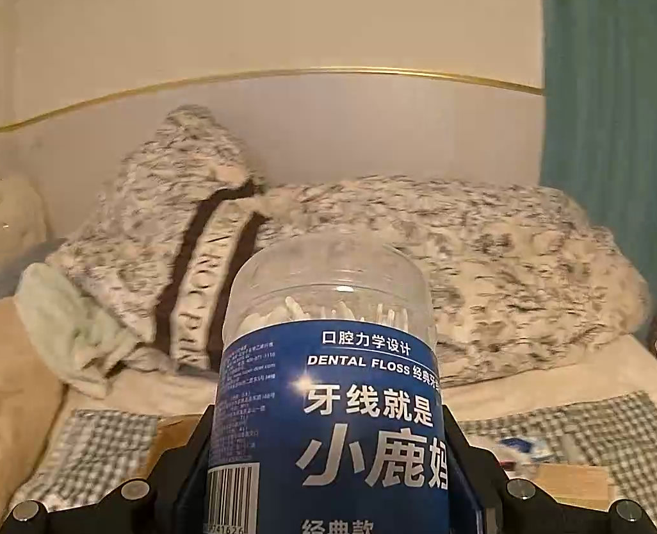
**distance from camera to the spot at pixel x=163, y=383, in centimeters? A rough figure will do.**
68 cm.

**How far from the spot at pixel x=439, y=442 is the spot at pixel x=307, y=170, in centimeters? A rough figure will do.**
126 cm.

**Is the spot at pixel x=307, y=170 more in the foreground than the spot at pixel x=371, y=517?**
No.

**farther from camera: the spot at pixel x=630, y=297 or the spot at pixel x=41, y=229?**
The spot at pixel x=41, y=229.

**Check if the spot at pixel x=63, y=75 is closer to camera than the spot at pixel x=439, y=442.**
No.

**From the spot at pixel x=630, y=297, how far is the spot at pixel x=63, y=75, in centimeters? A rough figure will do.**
197 cm.

